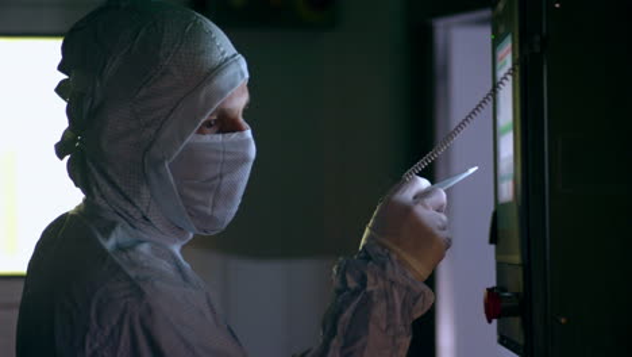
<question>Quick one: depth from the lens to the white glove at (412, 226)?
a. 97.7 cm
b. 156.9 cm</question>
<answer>b.</answer>
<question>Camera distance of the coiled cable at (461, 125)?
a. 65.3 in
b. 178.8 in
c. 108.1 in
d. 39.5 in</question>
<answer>a.</answer>
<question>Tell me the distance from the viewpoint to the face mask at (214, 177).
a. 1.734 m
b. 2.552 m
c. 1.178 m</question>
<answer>a.</answer>
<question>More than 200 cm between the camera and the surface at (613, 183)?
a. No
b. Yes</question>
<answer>a.</answer>
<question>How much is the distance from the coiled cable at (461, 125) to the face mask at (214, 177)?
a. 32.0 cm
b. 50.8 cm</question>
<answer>a.</answer>
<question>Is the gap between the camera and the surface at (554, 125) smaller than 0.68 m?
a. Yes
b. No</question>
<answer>b.</answer>
